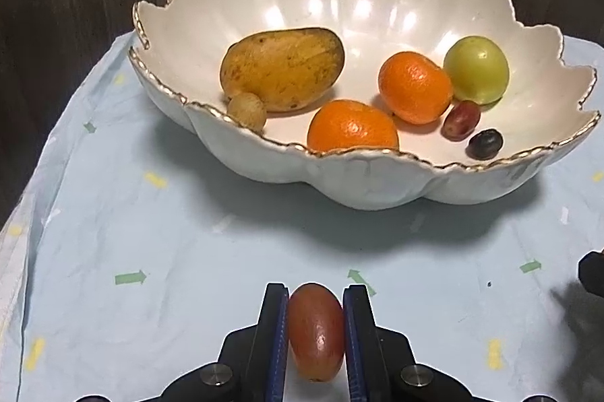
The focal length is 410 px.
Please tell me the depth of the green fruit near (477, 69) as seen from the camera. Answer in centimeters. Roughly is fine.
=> 25 cm.
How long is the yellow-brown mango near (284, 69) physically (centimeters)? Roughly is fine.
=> 7 cm.
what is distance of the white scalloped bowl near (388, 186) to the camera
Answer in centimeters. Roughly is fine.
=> 15 cm.
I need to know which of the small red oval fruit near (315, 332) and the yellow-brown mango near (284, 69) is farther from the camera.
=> The yellow-brown mango.
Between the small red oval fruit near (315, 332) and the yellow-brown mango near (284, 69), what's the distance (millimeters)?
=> 158 mm.
